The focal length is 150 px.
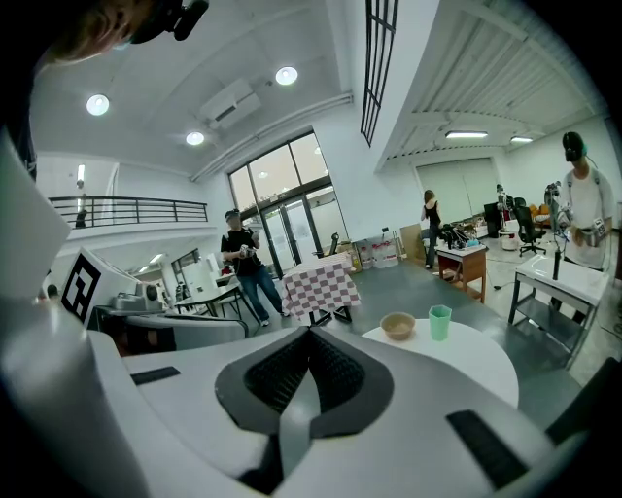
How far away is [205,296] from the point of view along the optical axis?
1.817 meters

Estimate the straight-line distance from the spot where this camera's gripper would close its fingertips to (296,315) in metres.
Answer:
1.584

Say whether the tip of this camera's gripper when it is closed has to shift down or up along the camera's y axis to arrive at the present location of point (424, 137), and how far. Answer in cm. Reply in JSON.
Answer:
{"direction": "up", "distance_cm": 261.1}

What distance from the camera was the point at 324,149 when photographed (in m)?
3.676

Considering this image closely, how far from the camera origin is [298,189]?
4.186 metres

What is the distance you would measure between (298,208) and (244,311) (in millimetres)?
3166

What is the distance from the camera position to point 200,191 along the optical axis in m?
4.468

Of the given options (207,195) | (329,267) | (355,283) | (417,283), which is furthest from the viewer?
(207,195)

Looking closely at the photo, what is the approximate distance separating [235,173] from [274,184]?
5.706 feet

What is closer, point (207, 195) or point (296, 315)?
point (296, 315)

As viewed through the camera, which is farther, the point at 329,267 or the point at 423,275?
the point at 423,275

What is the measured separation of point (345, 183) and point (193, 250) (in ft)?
20.565

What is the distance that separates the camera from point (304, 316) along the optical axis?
6.781ft

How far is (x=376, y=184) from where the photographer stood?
3.507 m

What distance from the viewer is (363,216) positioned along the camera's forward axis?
12.249 ft

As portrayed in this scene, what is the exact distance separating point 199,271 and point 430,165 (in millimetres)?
8461

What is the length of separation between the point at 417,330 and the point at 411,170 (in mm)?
4454

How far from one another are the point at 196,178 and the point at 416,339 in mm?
6591

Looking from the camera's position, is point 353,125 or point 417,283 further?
point 353,125

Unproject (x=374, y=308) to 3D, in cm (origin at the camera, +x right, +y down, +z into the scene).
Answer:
(81.8, 70.8, 173.9)

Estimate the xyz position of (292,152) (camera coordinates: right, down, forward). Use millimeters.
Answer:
(-597, -3207, 4079)

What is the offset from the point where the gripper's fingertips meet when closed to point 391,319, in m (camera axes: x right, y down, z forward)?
(0.292, 0.181, 0.353)

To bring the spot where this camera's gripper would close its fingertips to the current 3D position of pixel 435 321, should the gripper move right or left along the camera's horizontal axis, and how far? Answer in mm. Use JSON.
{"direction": "right", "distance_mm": 364}

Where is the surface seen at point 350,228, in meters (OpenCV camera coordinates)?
(1.073, -0.699, 3.893)

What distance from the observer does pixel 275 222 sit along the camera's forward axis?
178.26 inches

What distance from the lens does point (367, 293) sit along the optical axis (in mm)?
2219

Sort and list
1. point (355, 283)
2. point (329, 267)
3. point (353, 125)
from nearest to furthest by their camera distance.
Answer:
point (329, 267), point (355, 283), point (353, 125)
